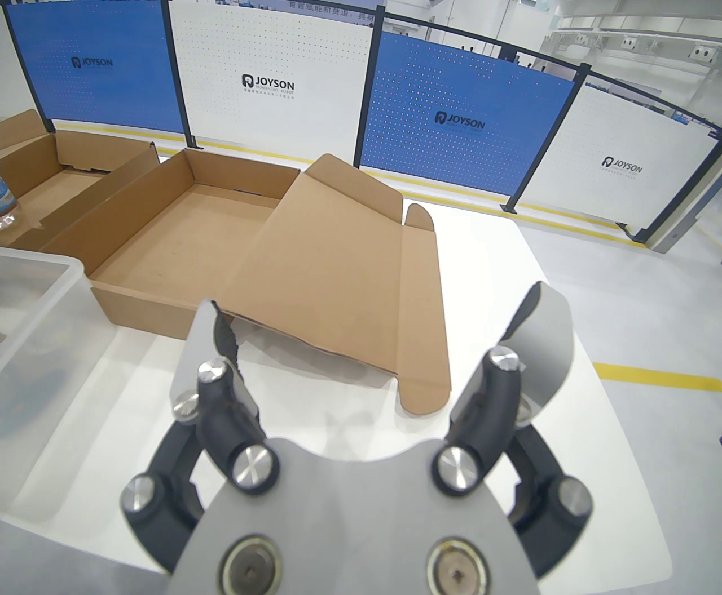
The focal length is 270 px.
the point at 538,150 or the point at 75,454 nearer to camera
The point at 75,454.
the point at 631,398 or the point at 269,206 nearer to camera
The point at 269,206.
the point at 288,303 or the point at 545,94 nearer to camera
The point at 288,303.
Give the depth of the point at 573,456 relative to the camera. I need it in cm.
27.2 centimeters.
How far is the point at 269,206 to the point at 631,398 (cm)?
180.2 centimeters.
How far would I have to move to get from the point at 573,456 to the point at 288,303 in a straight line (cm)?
34.2 centimeters.
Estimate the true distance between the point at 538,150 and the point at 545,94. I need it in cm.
40.3 centimeters.
